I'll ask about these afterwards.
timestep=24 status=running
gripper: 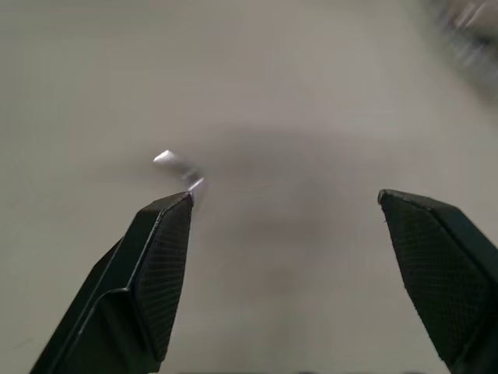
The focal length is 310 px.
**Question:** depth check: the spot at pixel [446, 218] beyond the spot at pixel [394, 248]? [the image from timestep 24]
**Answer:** no

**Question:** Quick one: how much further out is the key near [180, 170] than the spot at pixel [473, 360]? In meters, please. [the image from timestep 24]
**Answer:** around 0.093 metres

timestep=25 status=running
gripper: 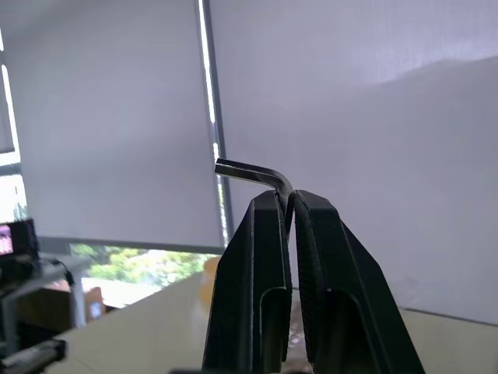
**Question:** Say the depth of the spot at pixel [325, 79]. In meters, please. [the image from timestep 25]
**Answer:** around 0.666 metres

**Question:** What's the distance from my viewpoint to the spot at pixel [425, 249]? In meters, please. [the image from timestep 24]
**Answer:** around 0.075 metres

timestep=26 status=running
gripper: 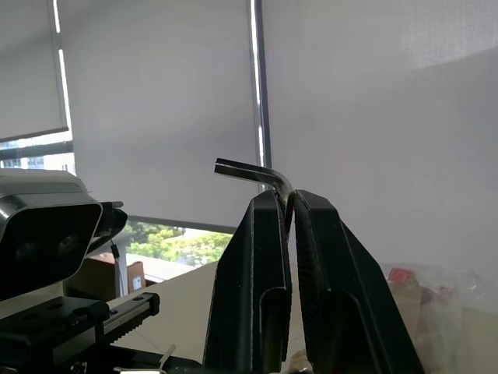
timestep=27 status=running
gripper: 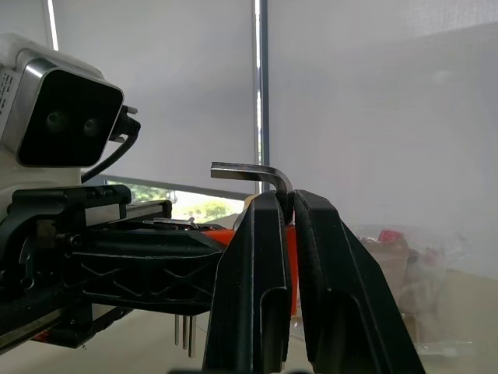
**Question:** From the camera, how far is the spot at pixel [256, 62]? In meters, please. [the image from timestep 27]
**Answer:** around 0.818 metres

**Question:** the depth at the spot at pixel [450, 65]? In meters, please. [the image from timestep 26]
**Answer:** around 0.577 metres

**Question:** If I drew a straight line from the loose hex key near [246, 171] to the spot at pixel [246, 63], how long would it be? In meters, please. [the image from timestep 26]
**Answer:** around 0.799 metres

